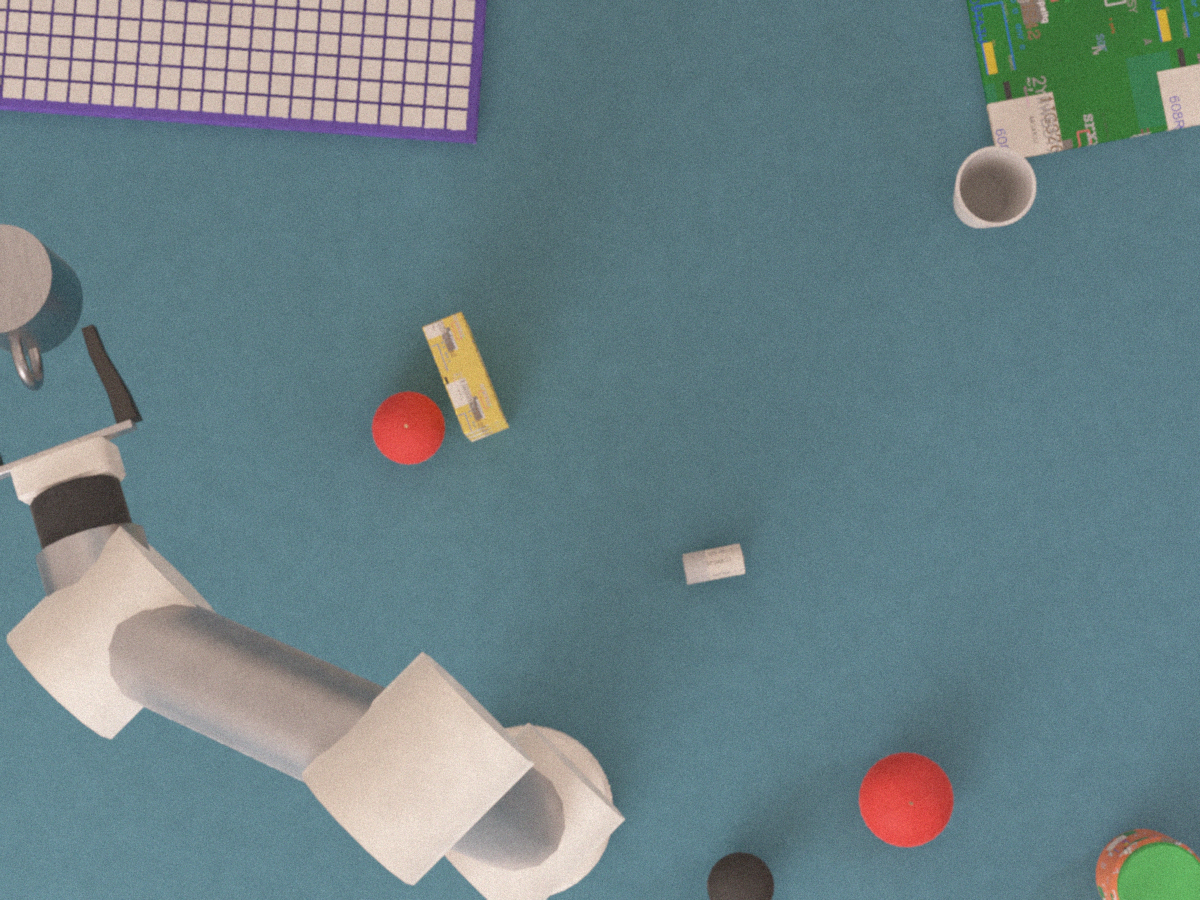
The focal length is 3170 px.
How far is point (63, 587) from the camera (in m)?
2.34
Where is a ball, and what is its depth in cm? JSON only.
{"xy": [740, 878], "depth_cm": 264.0}
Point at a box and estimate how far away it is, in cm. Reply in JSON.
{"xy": [465, 377], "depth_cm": 254.9}
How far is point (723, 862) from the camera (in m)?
2.66
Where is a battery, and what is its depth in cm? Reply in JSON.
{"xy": [713, 563], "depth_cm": 268.0}
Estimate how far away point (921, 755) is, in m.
2.67
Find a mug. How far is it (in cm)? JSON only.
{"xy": [34, 302], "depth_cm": 238.7}
